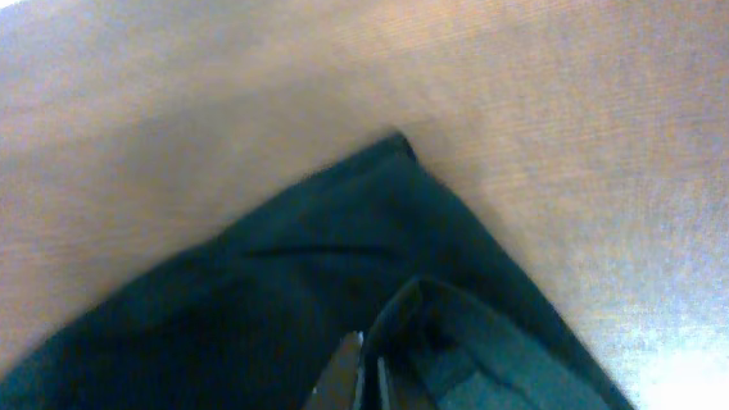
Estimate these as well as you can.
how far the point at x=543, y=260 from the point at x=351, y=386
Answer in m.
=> 0.184
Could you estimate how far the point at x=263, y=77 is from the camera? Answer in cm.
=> 28.8
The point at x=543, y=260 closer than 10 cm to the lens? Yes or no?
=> No
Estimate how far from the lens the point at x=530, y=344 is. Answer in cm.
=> 21.8
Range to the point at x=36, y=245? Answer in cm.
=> 35.9
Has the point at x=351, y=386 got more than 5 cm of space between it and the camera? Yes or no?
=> Yes
